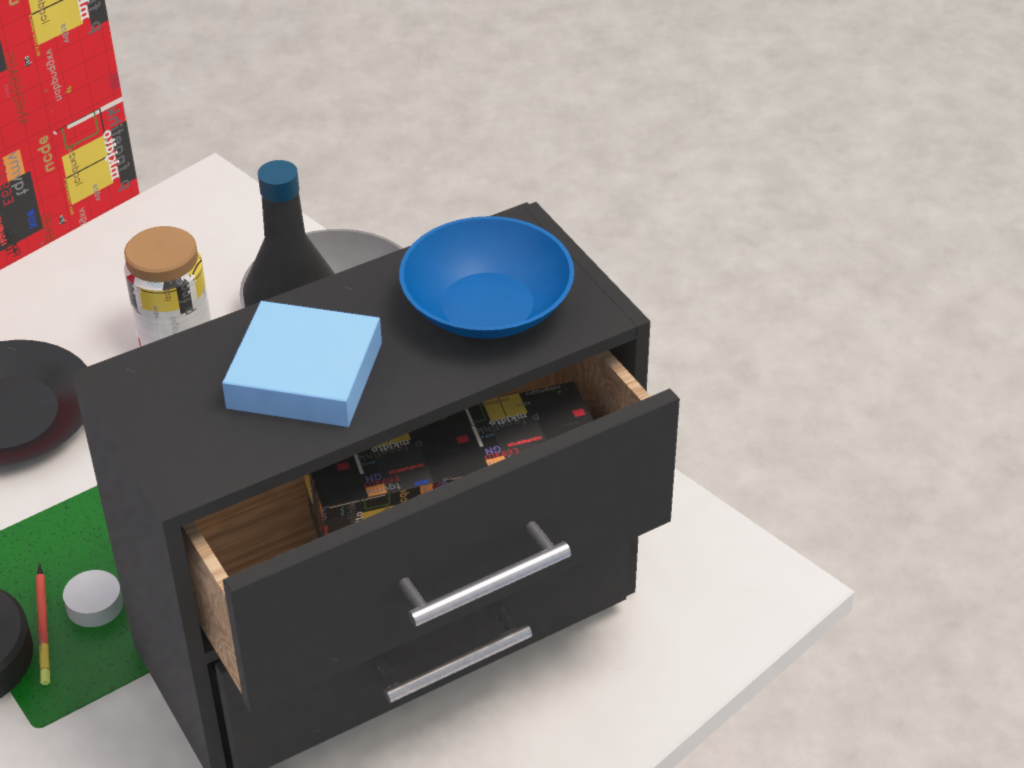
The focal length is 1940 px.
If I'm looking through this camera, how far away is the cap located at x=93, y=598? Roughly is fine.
1.5 m
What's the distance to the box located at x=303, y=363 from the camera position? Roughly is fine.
1.3 m
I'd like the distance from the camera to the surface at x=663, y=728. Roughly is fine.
1.5 m
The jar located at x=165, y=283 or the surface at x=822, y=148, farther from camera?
The surface at x=822, y=148
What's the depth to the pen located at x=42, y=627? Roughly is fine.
1.5 m
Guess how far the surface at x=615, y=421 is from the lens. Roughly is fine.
1.3 m
